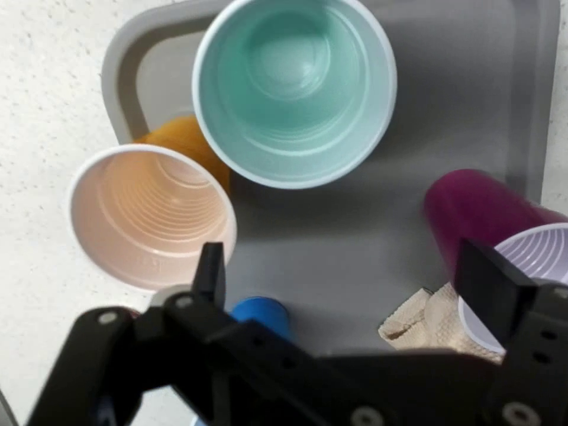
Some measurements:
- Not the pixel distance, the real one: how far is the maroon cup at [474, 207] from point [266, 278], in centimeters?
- Close to 18.3 cm.
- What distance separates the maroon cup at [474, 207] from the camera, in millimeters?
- It's roughly 280 mm from the lens.
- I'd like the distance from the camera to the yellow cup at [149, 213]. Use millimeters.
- Looks like 285 mm.
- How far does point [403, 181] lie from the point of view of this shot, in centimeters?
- 34.4 cm.
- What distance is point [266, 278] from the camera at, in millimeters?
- Point [266, 278] sits about 387 mm away.
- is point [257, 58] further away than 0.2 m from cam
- Yes
